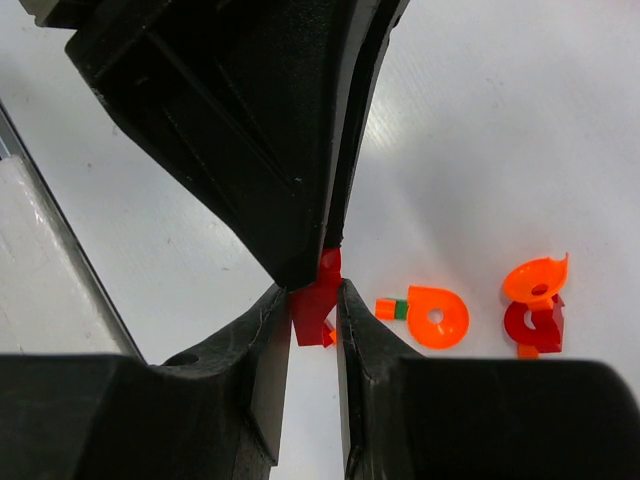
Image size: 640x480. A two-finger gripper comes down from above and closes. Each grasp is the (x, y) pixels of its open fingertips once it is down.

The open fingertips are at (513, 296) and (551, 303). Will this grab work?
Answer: No

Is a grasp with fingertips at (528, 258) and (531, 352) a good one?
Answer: Yes

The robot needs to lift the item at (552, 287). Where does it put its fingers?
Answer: [[489, 300], [576, 299]]

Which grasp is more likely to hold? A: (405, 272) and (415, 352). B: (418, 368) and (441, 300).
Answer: A

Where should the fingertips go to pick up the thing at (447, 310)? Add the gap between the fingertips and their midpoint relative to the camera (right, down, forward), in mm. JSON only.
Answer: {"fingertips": [[406, 342], [456, 280]], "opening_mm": 66, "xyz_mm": [85, 61, 323]}

